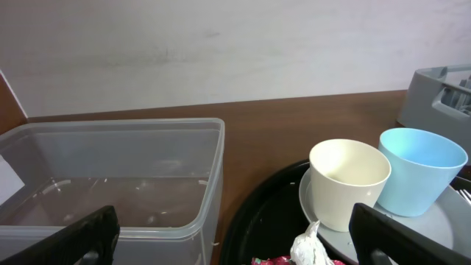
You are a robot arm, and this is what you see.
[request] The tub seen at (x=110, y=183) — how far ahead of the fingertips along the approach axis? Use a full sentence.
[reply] Along the tool axis, the tub seen at (x=110, y=183) sits beyond the tool tip by 23 centimeters.
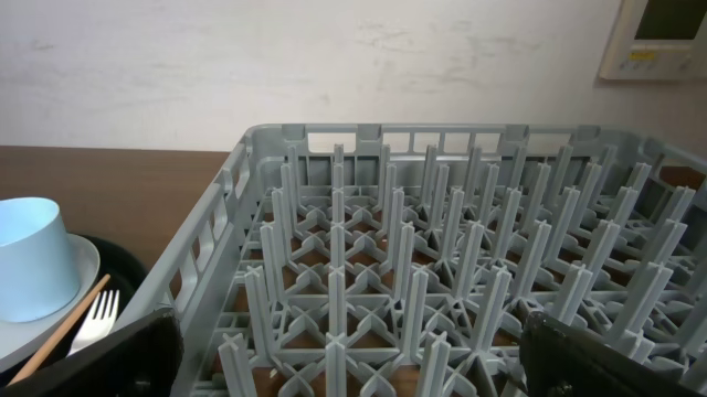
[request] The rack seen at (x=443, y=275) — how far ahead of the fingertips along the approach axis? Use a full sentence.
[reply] Along the tool axis, the rack seen at (x=443, y=275) sits beyond the tool tip by 21 centimeters.
